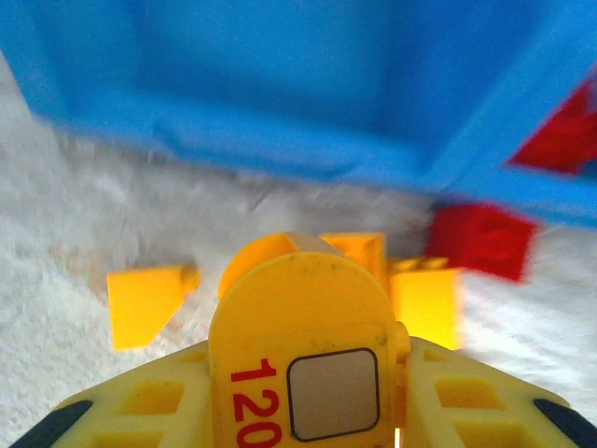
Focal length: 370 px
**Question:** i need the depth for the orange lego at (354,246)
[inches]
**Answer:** 6.9 in

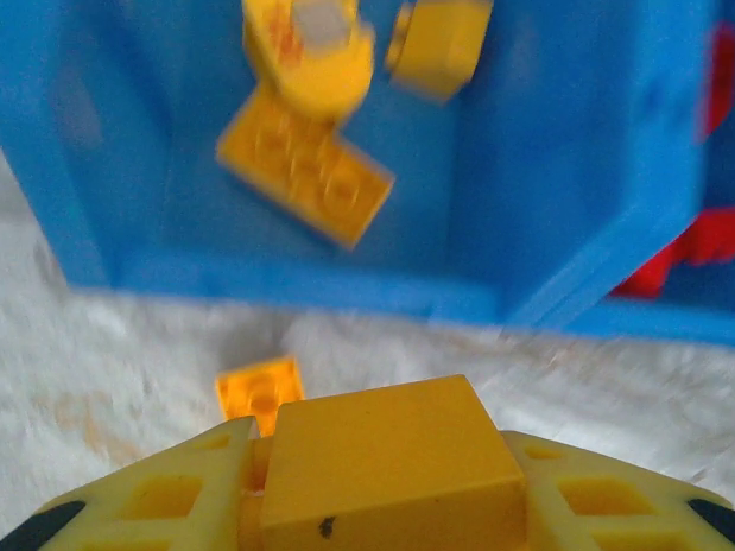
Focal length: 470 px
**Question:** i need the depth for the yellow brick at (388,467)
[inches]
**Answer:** 2.7 in

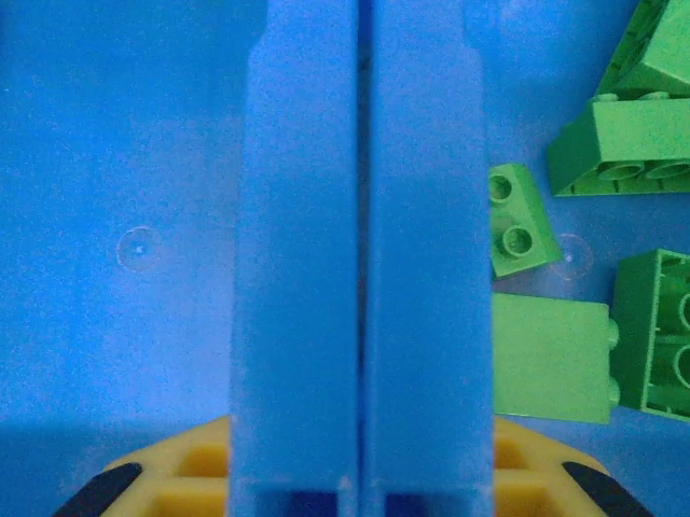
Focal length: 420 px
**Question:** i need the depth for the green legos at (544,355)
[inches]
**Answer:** 4.2 in

